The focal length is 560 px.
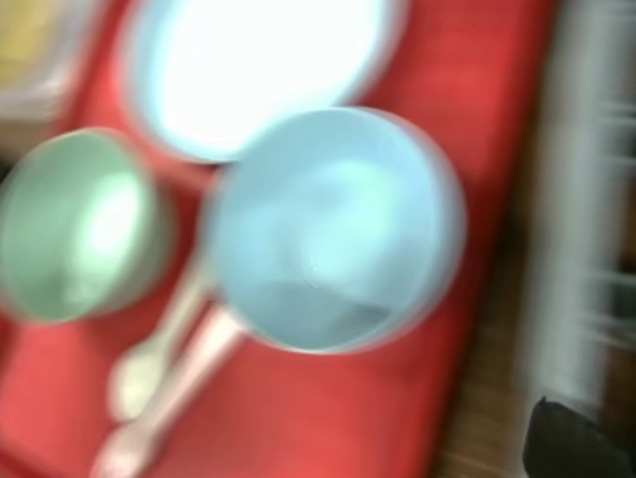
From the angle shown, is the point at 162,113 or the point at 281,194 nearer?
the point at 281,194

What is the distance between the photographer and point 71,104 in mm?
392

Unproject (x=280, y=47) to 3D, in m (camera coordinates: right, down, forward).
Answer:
(-0.025, -0.121, 0.349)

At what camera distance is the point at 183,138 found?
0.36m

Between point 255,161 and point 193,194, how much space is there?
0.254 feet

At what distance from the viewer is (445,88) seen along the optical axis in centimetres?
30.9

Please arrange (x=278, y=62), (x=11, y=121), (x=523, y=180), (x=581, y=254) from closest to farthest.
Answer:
(x=581, y=254), (x=523, y=180), (x=278, y=62), (x=11, y=121)

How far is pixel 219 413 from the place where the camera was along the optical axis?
30.9 centimetres

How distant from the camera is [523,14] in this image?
30.1 cm

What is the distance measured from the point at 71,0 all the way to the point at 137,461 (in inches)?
13.51

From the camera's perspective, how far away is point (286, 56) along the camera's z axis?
34.6 cm

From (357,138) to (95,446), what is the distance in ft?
0.78

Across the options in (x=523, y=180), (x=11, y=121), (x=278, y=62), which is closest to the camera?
(x=523, y=180)

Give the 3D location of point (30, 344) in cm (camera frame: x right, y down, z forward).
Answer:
(-19.7, 7.2, 36.5)

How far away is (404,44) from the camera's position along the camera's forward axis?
324mm

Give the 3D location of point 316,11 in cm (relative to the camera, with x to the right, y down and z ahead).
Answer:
(-0.2, -14.2, 34.5)

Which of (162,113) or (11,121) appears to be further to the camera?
(11,121)

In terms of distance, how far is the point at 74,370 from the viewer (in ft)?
1.14

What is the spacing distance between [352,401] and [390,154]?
4.90 inches

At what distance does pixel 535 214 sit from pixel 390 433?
12.6cm

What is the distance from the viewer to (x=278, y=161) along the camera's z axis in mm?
294

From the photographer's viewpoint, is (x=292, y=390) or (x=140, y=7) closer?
(x=292, y=390)

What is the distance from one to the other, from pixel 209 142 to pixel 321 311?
0.13m
